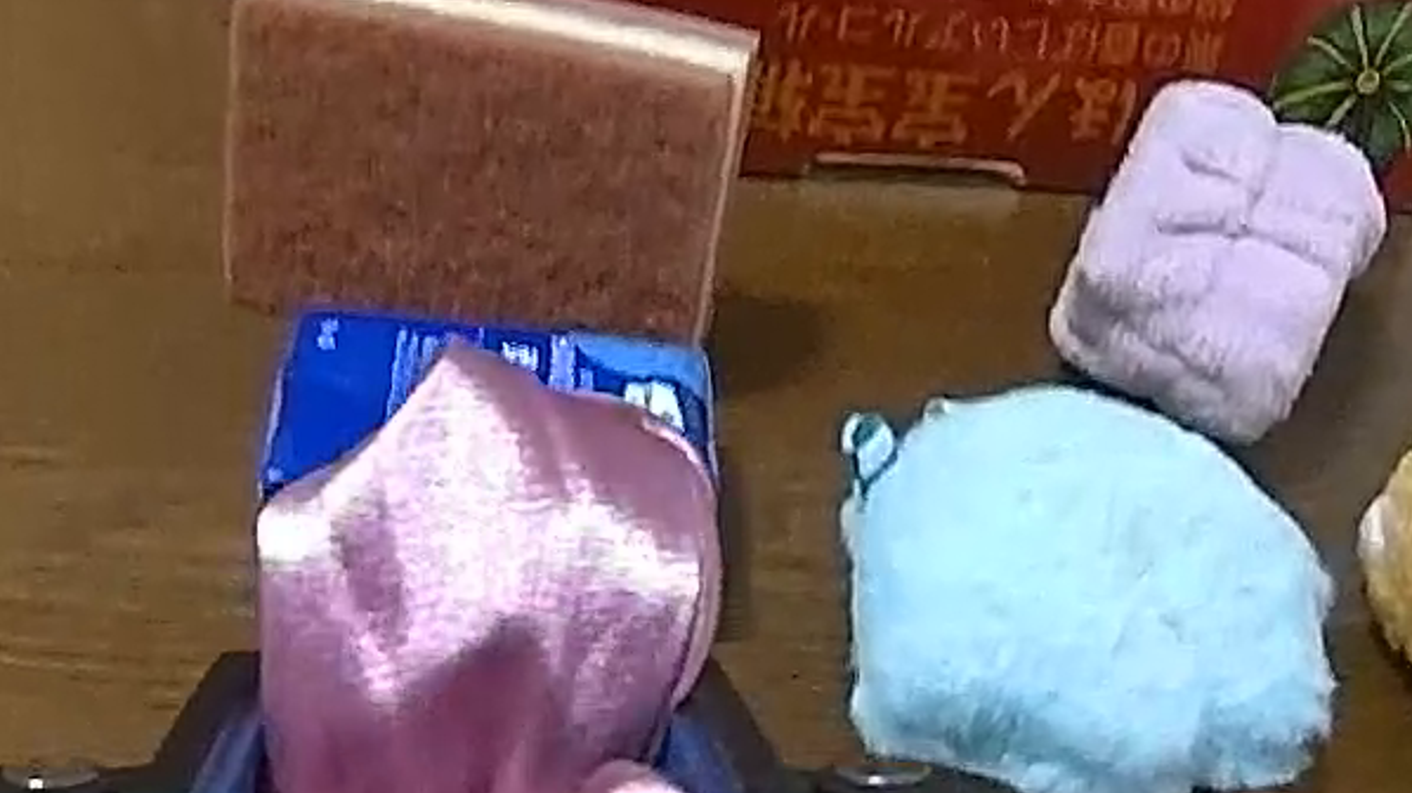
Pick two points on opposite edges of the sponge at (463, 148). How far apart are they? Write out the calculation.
True size ≈ 9.9 cm
Edges: (231, 122), (733, 180)
Apparent size = √((733 − 231)² + (180 − 122)²) = 505 px
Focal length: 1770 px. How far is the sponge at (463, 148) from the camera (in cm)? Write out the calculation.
Distance = focal length × true size ÷ apparent size = 1770 × 9.9 ÷ 505 = 34.7 cm
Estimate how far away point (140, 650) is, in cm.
27.7
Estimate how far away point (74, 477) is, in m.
0.32
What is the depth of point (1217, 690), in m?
0.25
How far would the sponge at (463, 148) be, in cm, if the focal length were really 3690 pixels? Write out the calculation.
Distance = focal length × true size ÷ apparent size = 3690 × 9.9 ÷ 505 = 72.3 cm
